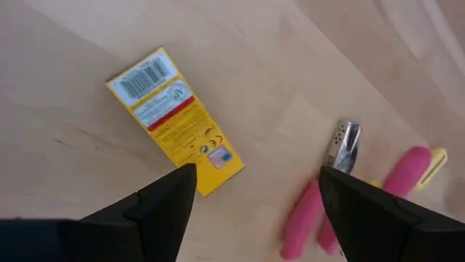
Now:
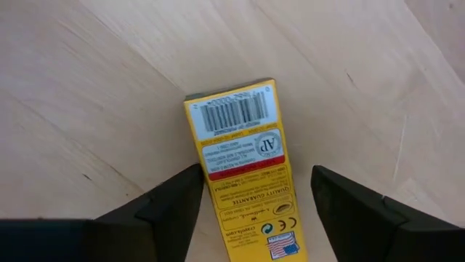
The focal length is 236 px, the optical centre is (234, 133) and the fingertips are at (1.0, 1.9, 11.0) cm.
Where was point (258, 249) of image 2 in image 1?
[204, 165]
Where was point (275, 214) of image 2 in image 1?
[204, 137]
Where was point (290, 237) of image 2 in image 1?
[222, 149]
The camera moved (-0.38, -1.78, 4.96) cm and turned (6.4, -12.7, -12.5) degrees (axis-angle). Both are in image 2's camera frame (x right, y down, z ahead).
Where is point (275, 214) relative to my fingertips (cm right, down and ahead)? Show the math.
In image 1: (204, 137)
Lens distortion: small
Corrected for the turn = (204, 137) rotated by (-6.4, 12.7, 12.5) degrees = (253, 162)
Parallax in y = 162 - 214 = -52 px
Pixels from centre = 162 - 133 = 29 px
Depth = (focal length * move down - pixels from centre * move ahead) / parallax = (236 * (-1.78) - 29 * 4.96) / (-52) = (-420.08 - 143.84) / (-52) = -563.92 / (-52) = 10.8 cm
Right of the camera = (x - centre x) * depth / focal length = (275 - 234) * 10.8 / 236 = 1.9 cm
Down from the camera = (y - centre y) * depth / focal length = (214 - 133) * 10.8 / 236 = 3.7 cm
Offset = (right, down, depth) - fingertips = (1.9, 3.7, 10.8) - (1.0, 1.9, 11.0) = (0.9, 1.8, -0.2) cm
Between the fingers? maybe
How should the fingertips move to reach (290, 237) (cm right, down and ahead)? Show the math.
In image 1: (222, 149)
Lens distortion: small
Corrected for the turn = (222, 149) rotated by (-6.4, 12.7, 12.5) degrees = (268, 179)
Parallax in y = 179 - 237 = -58 px
Pixels from centre = 179 - 133 = 46 px
Depth = (focal length * move down - pixels from centre * move ahead) / parallax = (236 * (-1.78) - 46 * 4.96) / (-58) = (-420.08 - 228.16) / (-58) = -648.24 / (-58) = 11.2 cm
Right of the camera = (x - centre x) * depth / focal length = (290 - 234) * 11.2 / 236 = 2.7 cm
Down from the camera = (y - centre y) * depth / focal length = (237 - 133) * 11.2 / 236 = 4.9 cm
Offset = (right, down, depth) - fingertips = (2.7, 4.9, 11.2) - (1.0, 1.9, 11.0) = (1.7, 3.0, 0.2) cm
Between the fingers? no
